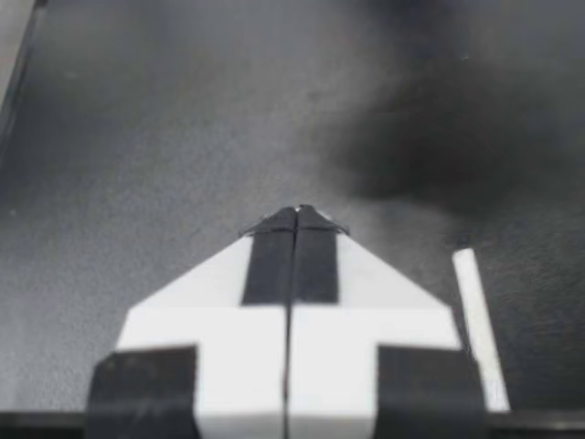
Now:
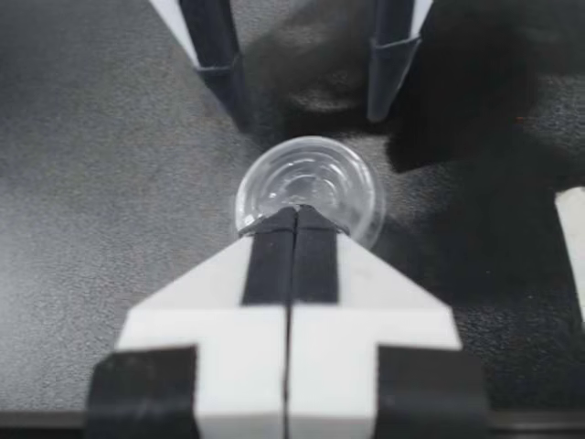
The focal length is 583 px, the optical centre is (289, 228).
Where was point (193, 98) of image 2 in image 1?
[224, 182]
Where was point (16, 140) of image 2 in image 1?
[95, 204]
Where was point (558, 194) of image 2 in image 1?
[453, 251]
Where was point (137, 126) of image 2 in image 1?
[184, 199]
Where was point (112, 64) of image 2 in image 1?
[168, 157]
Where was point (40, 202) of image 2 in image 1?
[111, 246]
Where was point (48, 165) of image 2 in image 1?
[118, 222]
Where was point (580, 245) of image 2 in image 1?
[465, 282]
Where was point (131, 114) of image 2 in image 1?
[179, 191]
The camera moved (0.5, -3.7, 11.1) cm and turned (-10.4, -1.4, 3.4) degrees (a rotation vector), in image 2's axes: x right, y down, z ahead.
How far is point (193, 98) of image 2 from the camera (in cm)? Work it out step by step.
Match in image 1: (224, 182)
Lens distortion: small
Without the rotation = (224, 182) rotated by (10.4, 1.4, -3.4) degrees = (231, 77)
Disparity in x = 231 - 193 = 38 px
Pixels from centre = 231 - 289 = -58 px
Depth = (focal length * move right - pixels from centre * move ahead) / disparity = (583 * 0.5 - (-58) * 11.1) / 38 = (291.5 - (-643.8)) / 38 = 935.3 / 38 = 24.6 cm
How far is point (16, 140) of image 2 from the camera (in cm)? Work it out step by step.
Match in image 1: (95, 204)
Lens distortion: small
Without the rotation = (95, 204) rotated by (10.4, 1.4, -3.4) degrees = (102, 108)
Disparity in x = 102 - 16 = 86 px
Pixels from centre = 102 - 289 = -187 px
Depth = (focal length * move right - pixels from centre * move ahead) / disparity = (583 * 0.5 - (-187) * 11.1) / 86 = (291.5 - (-2075.7)) / 86 = 2367.2 / 86 = 27.5 cm
